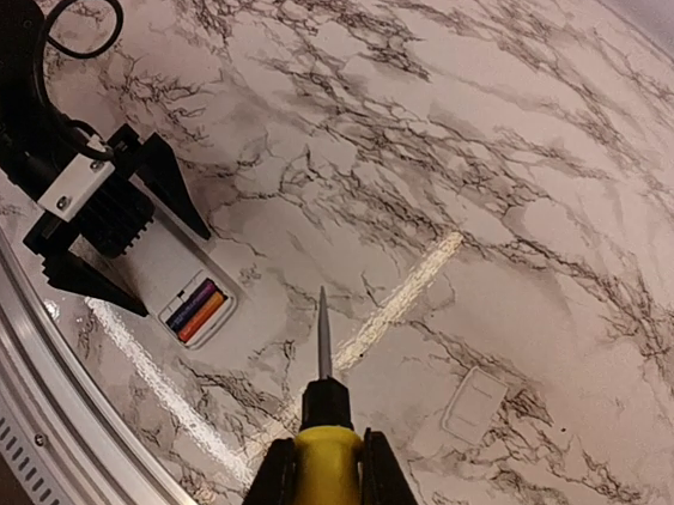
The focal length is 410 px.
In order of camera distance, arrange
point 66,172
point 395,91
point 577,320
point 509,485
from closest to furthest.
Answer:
1. point 66,172
2. point 509,485
3. point 577,320
4. point 395,91

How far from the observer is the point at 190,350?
27.9 centimetres

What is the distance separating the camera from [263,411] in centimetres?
26.7

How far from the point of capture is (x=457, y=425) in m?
0.262

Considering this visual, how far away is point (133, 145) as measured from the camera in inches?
9.27

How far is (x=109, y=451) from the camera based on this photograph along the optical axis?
0.829 ft

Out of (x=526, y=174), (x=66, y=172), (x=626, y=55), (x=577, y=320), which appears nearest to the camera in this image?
(x=66, y=172)

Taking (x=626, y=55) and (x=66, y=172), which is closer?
(x=66, y=172)

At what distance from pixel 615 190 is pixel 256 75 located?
351 millimetres

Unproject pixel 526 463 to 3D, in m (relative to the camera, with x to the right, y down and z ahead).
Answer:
(0.139, 0.153, 0.254)

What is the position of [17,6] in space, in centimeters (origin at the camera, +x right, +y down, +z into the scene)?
(-15.9, -12.4, 13.7)

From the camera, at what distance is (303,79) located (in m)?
0.352

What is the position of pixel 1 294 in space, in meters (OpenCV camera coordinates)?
(-0.303, 0.041, 0.287)

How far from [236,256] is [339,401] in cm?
21.4

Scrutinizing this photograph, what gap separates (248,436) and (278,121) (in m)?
0.250

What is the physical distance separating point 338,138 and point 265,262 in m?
0.119

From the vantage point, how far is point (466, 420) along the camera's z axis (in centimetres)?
26.3

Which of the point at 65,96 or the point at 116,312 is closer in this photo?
the point at 116,312

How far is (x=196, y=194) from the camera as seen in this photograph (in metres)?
0.316

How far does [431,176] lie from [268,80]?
0.170 metres

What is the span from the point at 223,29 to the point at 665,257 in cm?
49.1

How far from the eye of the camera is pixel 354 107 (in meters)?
0.342

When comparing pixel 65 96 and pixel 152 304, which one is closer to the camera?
pixel 152 304
